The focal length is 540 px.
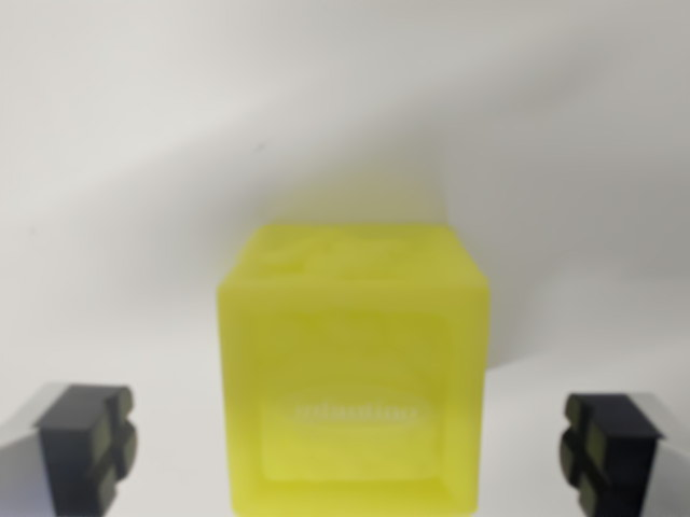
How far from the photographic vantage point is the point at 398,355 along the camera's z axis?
11.2 centimetres

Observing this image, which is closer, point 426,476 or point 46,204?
point 426,476

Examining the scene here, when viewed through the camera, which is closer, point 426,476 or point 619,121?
point 426,476

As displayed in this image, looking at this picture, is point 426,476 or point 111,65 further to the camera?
point 111,65

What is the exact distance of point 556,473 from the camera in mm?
180

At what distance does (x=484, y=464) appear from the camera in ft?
0.589

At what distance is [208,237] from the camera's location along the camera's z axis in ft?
0.518

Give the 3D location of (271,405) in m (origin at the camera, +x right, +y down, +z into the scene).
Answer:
(-0.017, 0.029, 0.111)

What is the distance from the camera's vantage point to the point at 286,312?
0.349 feet

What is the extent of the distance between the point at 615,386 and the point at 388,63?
119mm

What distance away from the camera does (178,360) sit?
16.9 cm

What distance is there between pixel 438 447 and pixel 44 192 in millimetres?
126

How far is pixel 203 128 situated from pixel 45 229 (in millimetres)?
55

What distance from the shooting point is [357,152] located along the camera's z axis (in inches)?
5.94

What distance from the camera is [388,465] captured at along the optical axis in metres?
0.119

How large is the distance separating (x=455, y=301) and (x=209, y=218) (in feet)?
0.261

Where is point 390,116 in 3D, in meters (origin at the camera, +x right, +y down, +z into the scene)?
(0.010, -0.039, 0.148)

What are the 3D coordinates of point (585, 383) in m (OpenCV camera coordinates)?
(0.072, 0.039, 0.171)

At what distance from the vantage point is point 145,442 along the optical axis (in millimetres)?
178

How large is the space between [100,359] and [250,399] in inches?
3.28

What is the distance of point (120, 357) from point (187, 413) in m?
0.027
